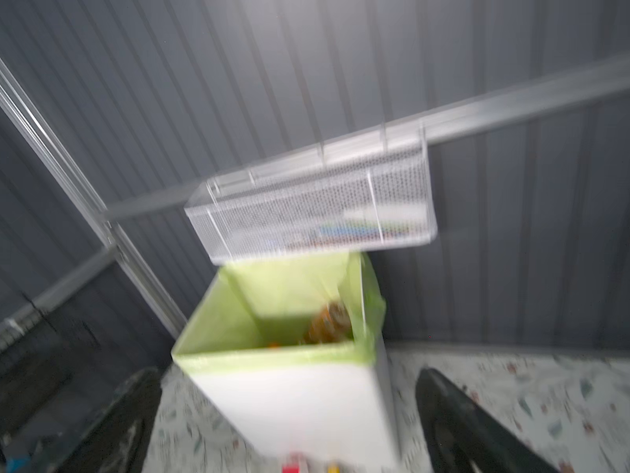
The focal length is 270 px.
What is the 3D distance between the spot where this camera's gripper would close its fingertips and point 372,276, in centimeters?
33.9

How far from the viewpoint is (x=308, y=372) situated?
0.336 m

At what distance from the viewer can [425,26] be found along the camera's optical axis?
34.1 cm

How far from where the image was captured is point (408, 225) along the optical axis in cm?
37.2

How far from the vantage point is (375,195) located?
36.0 cm

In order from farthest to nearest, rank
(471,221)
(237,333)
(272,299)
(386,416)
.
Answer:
1. (272,299)
2. (237,333)
3. (471,221)
4. (386,416)

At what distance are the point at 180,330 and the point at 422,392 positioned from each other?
980 mm

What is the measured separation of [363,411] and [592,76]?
0.469 meters

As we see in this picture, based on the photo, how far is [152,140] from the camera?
0.525 m

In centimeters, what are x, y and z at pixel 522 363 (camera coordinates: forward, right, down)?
(55.1, 38.8, 22.4)

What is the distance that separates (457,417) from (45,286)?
33.20 inches

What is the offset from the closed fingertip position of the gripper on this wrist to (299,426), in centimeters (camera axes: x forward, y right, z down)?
(32.9, -1.6, 23.2)

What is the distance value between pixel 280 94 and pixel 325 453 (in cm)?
57.2

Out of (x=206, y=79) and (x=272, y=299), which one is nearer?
(x=206, y=79)

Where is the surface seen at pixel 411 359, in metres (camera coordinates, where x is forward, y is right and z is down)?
(0.613, 0.208, 0.253)

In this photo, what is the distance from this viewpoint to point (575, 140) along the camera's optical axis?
37.8cm

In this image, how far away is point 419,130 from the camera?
1.288 feet

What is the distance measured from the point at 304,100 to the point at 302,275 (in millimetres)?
297

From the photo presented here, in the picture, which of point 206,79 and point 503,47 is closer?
point 503,47

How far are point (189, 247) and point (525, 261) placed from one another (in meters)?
0.718

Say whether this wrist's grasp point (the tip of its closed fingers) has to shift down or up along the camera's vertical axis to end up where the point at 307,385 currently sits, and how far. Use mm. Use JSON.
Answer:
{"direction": "down", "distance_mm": 135}

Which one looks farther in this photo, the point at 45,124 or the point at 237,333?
the point at 45,124

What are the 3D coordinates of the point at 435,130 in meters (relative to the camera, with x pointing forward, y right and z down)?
(0.388, 0.166, -0.140)

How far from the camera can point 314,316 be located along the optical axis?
57.4cm

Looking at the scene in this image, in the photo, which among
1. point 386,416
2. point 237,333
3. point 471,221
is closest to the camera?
point 386,416

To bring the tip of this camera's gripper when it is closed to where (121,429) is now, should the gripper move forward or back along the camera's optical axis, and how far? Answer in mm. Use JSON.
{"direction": "back", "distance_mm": 28}

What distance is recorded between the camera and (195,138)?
0.500 meters
